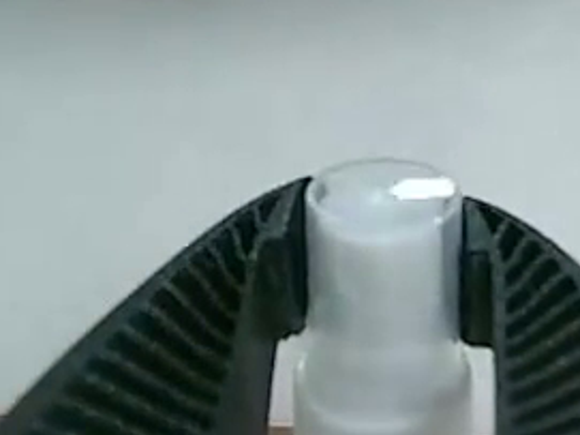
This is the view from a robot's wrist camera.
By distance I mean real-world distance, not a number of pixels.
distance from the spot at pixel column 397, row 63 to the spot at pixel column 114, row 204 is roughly 11.7 centimetres
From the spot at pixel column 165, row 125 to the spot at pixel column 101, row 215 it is 4.4 centimetres.
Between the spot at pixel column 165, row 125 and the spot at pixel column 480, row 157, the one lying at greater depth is the spot at pixel column 165, row 125.
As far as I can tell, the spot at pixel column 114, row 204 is 36.2 centimetres from the camera.
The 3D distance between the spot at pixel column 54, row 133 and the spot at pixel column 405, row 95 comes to 14.0 centimetres.
